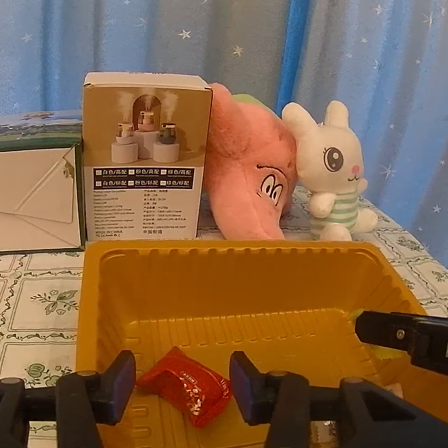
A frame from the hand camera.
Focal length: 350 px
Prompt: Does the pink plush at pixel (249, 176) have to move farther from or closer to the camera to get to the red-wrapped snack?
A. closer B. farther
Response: A

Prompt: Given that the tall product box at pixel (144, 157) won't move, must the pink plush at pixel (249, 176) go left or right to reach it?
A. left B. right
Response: A

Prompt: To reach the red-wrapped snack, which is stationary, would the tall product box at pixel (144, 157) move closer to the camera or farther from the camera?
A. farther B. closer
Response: B

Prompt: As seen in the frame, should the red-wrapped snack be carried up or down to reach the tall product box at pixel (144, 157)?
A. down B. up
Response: B

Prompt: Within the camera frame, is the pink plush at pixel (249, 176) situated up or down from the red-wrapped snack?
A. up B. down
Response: A

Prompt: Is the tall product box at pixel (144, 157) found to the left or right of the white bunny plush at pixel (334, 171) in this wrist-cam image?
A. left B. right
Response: A

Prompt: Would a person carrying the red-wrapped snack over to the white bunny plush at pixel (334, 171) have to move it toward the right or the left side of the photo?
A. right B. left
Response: A

